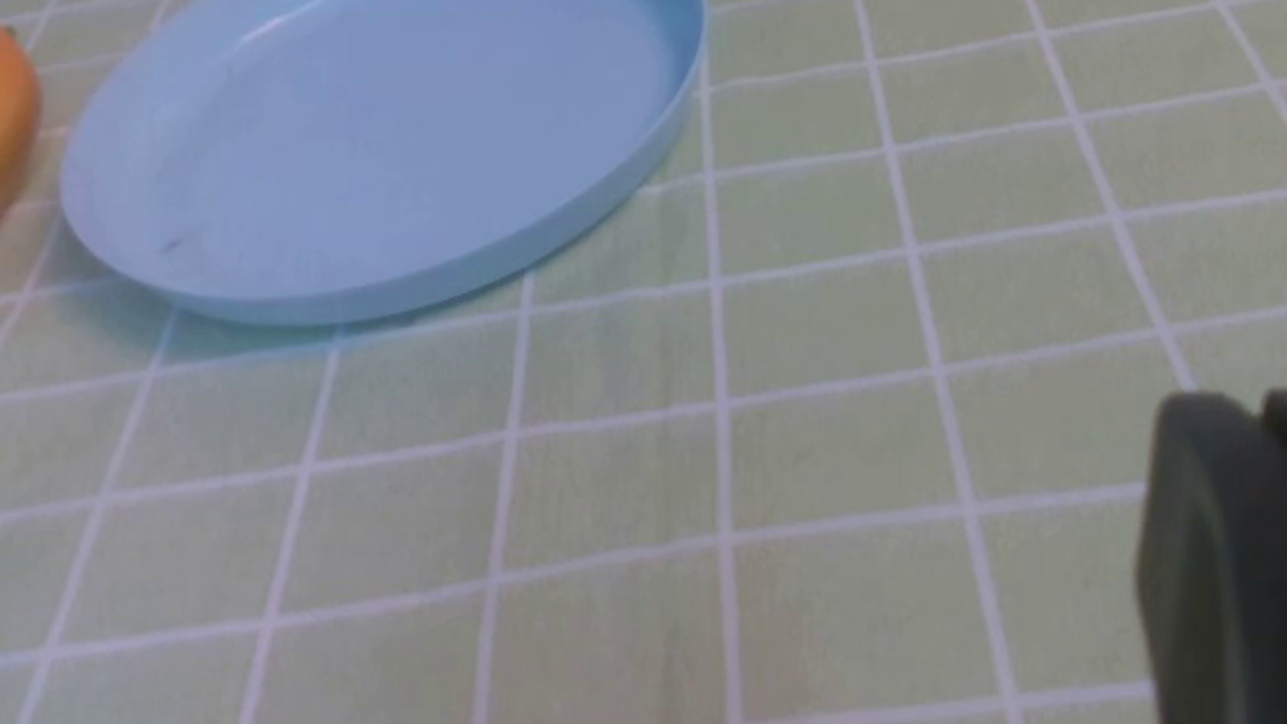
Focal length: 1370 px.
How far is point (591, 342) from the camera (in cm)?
32.3
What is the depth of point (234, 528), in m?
0.29
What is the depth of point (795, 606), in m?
0.26
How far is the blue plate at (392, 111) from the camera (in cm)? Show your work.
Actual size ≈ 18.0 cm
Edge pixels: (71, 231), (704, 9)
Size in pixels = √((704 - 71)² + (231 - 9)²) = 671 px
Depth = focal length × actual size / size in pixels = 1370 × 18.0 / 671 = 36.8 cm
